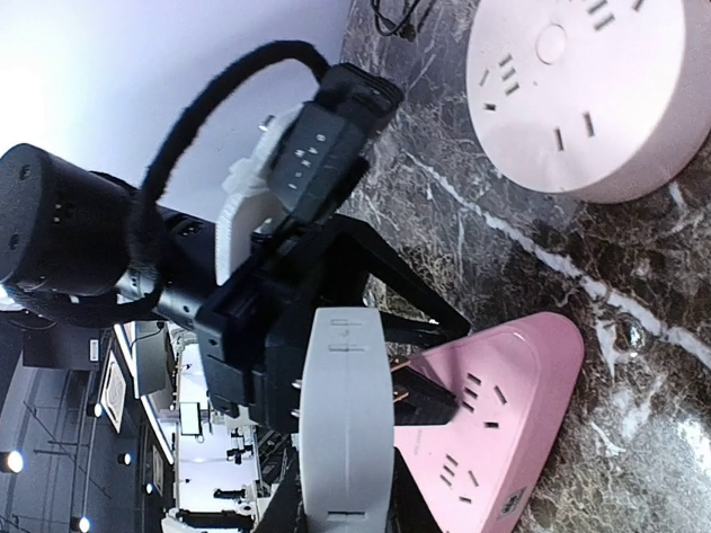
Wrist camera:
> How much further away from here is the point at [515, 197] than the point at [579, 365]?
42 millimetres
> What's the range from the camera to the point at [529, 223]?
157 millimetres
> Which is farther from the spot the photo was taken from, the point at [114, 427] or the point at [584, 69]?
the point at [114, 427]
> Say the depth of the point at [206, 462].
2773 millimetres
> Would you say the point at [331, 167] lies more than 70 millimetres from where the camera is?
yes
